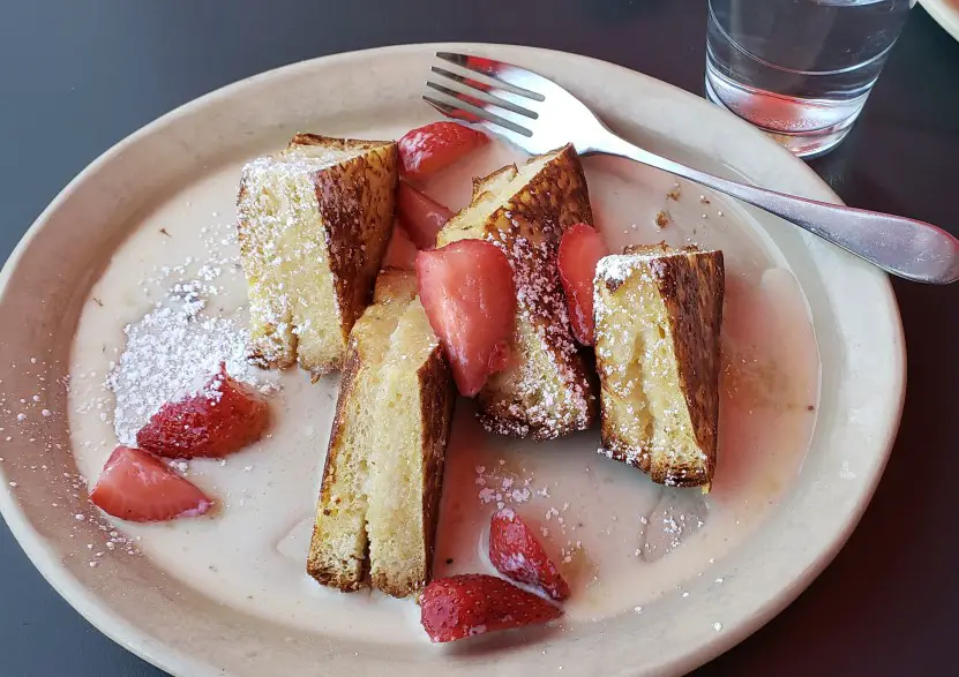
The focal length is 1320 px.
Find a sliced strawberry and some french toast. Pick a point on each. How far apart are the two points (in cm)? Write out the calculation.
Sliced strawberry: pixel (469, 307), depth ≈ 39.1 cm
French toast: pixel (386, 449), depth ≈ 37.8 cm
Offset in the image plane ≈ 4.7 cm
Depth offset = 39.1 - 37.8 = 1.3 cm
Distance = √(offset in the image plane² + depth offset²) = √(4.7² + 1.3²) = 4.9 cm
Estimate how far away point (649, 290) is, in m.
0.38
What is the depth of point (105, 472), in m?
0.40
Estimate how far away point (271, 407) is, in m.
0.42
